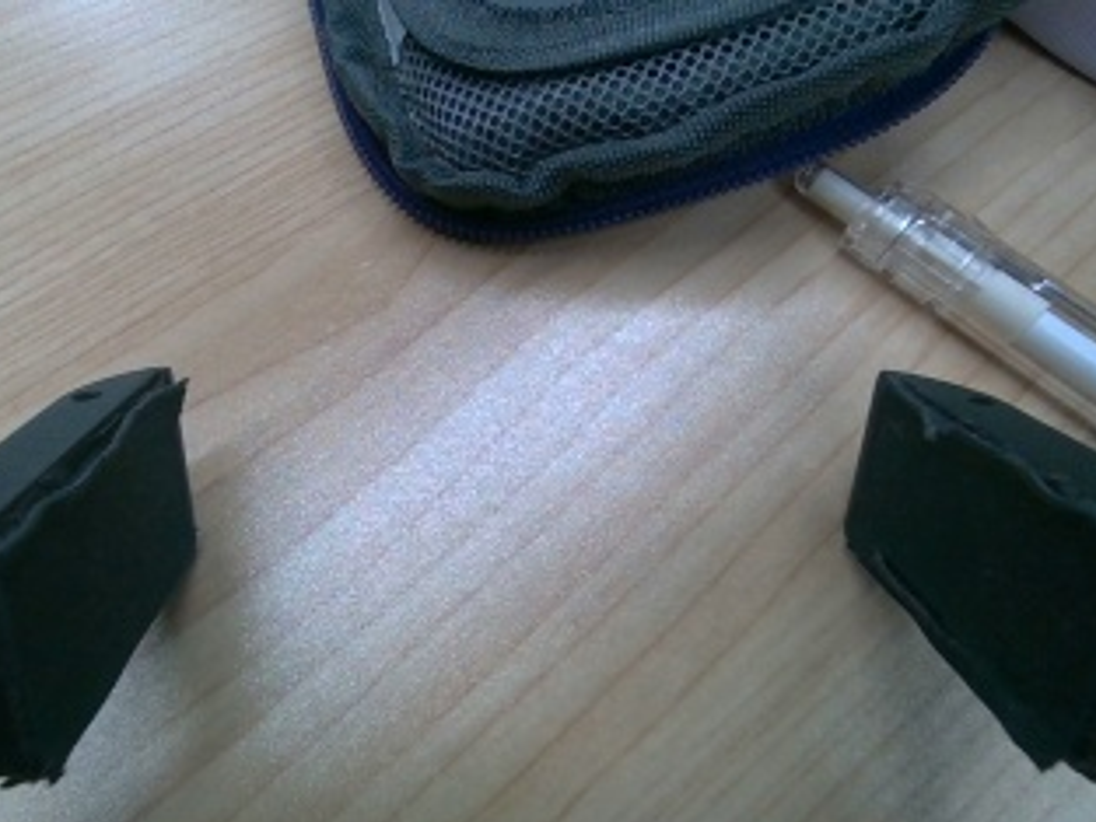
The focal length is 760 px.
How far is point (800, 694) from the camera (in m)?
0.092
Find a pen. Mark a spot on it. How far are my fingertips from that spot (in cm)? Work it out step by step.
Where the fingertips would meet: pixel (540, 433), depth ≈ 11.2 cm
Pen: pixel (919, 243), depth ≈ 11.0 cm
Ahead = object depth - fingertip depth = 11.0 - 11.2 = -0.2 cm
Right of the fingertips ≈ 5.5 cm
Down from the fingertips ≈ -2.8 cm
Distance = √(ahead² + right² + down²) = √((-0.2)² + 5.5² + (-2.8)²) = 6.2 cm
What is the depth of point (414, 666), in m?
0.092
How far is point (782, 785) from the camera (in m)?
0.087
